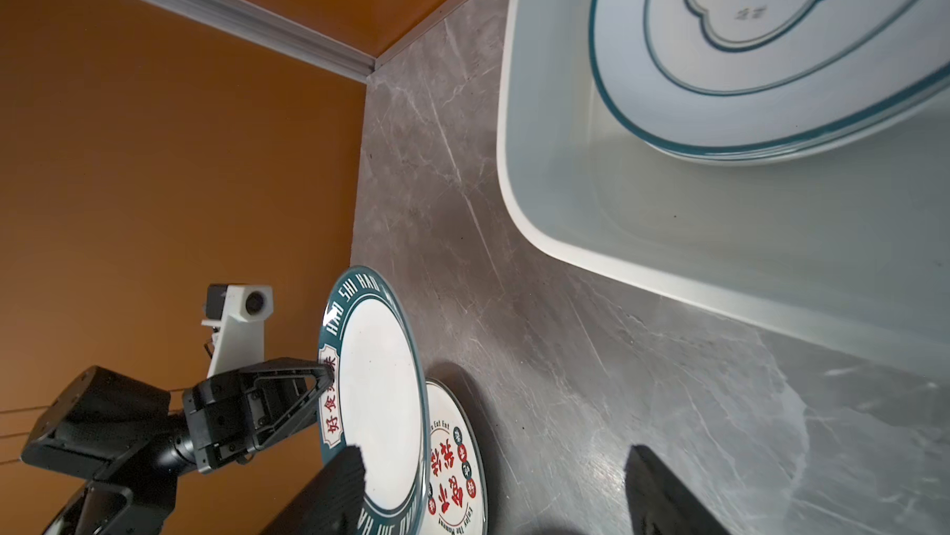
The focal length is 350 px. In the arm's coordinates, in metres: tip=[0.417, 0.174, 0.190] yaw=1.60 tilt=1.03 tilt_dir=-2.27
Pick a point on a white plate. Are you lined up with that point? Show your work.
White plate: at (791, 65)
Going straight down, the gripper lands at: (726, 382)
Gap right in the picture ≈ 0.050 m
Gap up in the picture ≈ 0.145 m
Picture right, in the arm's axes = (cos(yaw), sin(yaw)) = (cos(1.60), sin(1.60)) = (-0.029, 1.000)
Picture up, in the arm's axes = (-sin(yaw), cos(yaw)) = (-1.000, -0.029)
Move = gap right · picture right + gap up · picture up = 0.050 · (-0.029, 1.000) + 0.145 · (-1.000, -0.029) = (-0.146, 0.046) m
Target = tip + move = (0.417, 0.174) + (-0.146, 0.046) = (0.271, 0.220) m
Length of the move = √((-0.146)² + 0.046²) = 0.153 m
Lined up (within 0.02 m)? 0.153 ≥ 0.02, so no
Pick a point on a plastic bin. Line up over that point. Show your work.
Plastic bin: at (710, 230)
Going straight down, the gripper lands at: (726, 382)
Gap right in the picture ≈ 0.001 m
Gap up in the picture ≈ 0.083 m
Picture right, in the arm's axes = (cos(yaw), sin(yaw)) = (cos(1.60), sin(1.60)) = (-0.029, 1.000)
Picture up, in the arm's axes = (-sin(yaw), cos(yaw)) = (-1.000, -0.029)
Move = gap right · picture right + gap up · picture up = 0.001 · (-0.029, 1.000) + 0.083 · (-1.000, -0.029) = (-0.083, -0.001) m
Target = tip + move = (0.417, 0.174) + (-0.083, -0.001) = (0.334, 0.173) m
Length of the move = √((-0.083)² + (-0.001)²) = 0.083 m
Lined up already (within 0.02 m)? 0.083 ≥ 0.02, so no
